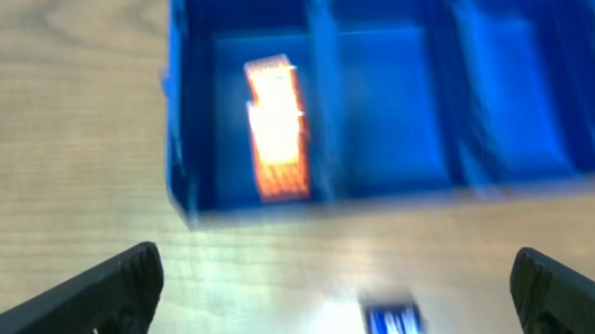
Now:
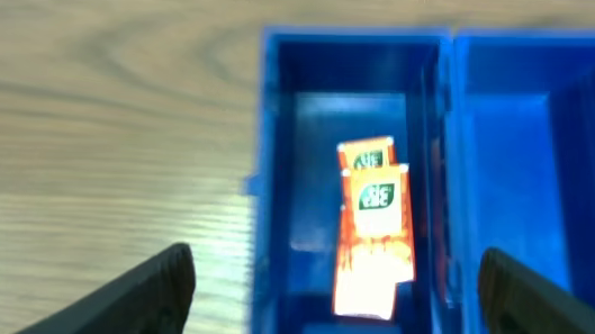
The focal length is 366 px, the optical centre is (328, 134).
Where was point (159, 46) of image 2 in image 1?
[94, 12]
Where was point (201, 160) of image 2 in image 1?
[138, 100]
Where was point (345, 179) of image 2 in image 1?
[252, 90]
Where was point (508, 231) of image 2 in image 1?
[393, 127]
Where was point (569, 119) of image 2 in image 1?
[427, 34]
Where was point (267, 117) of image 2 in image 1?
[176, 34]
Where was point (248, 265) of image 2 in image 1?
hidden
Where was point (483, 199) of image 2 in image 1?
[371, 106]
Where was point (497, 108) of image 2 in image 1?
[379, 36]
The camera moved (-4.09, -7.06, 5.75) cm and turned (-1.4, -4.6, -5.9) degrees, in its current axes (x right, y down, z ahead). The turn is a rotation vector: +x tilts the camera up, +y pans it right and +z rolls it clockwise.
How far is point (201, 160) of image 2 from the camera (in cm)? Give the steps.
Same point in image 1: (138, 100)
Lens distortion: small
Without the rotation = (138, 100) rotated by (1.4, 4.6, 5.9) degrees = (178, 75)
Disparity in y = 75 − 160 = -85 px
Pixels from centre = 75 − 134 = -59 px
Depth = (focal length × move down − pixels from centre × move ahead) ÷ disparity = (366 × (-7.06) − (-59) × 5.75) ÷ (-85) = (-2583.96 − (-339.25)) ÷ (-85) = -2244.71 ÷ (-85) = 26.4 cm
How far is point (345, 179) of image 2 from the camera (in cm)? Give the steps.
Same point in image 1: (252, 90)
Lens distortion: small
Without the rotation = (252, 90) rotated by (1.4, 4.6, 5.9) degrees = (287, 76)
Disparity in y = 76 − 179 = -103 px
Pixels from centre = 76 − 134 = -58 px
Depth = (focal length × move down − pixels from centre × move ahead) ÷ disparity = (366 × (-7.06) − (-58) × 5.75) ÷ (-103) = (-2583.96 − (-333.5)) ÷ (-103) = -2250.46 ÷ (-103) = 21.8 cm
